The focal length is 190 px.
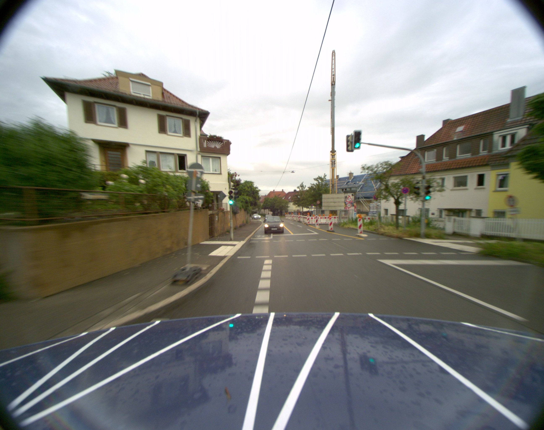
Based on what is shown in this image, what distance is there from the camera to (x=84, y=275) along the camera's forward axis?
4.06 metres

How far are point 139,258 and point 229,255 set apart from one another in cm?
328

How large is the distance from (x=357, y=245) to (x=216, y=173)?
1271cm

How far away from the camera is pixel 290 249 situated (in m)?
9.34

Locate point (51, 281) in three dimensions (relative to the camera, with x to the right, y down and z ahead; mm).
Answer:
(-4018, 1156, 3463)

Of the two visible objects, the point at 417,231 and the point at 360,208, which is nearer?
the point at 417,231

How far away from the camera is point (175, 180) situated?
1036 centimetres

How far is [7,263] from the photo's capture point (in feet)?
10.3

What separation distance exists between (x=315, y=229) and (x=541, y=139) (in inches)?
626

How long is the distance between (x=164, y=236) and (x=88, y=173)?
3.05 metres

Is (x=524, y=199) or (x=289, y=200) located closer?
(x=524, y=199)

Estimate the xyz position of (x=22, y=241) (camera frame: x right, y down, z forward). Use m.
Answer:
(-4.09, 0.39, 3.12)

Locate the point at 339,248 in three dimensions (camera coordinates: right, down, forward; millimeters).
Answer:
(3117, 1495, 8992)

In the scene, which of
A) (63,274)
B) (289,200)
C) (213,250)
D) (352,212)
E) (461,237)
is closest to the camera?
(63,274)

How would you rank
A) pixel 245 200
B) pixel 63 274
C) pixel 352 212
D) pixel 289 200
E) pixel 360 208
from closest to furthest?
pixel 63 274 < pixel 352 212 < pixel 245 200 < pixel 360 208 < pixel 289 200

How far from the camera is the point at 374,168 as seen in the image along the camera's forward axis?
13199mm

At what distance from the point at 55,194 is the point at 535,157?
1259 cm

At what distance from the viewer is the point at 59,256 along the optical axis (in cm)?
360

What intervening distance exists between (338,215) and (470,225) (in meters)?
16.4

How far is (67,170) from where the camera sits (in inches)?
159

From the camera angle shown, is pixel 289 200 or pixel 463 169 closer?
pixel 463 169

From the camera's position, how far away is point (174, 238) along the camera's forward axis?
7691mm

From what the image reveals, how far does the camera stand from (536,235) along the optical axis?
8807mm
